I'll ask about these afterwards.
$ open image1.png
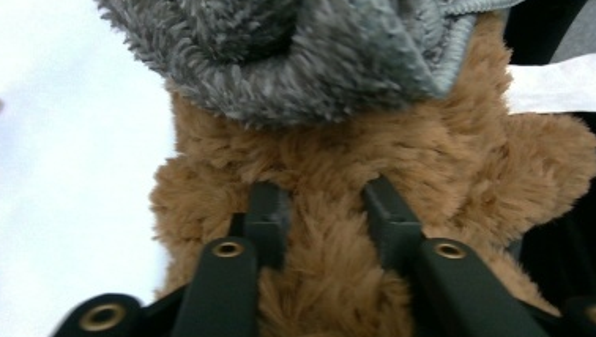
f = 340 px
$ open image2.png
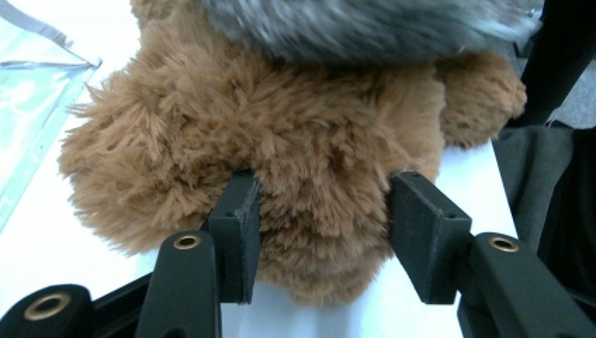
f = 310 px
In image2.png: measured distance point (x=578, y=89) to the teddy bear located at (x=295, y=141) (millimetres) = 1310
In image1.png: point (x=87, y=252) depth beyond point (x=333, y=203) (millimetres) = 103
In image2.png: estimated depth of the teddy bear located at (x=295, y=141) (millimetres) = 85
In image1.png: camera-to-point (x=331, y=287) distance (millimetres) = 77
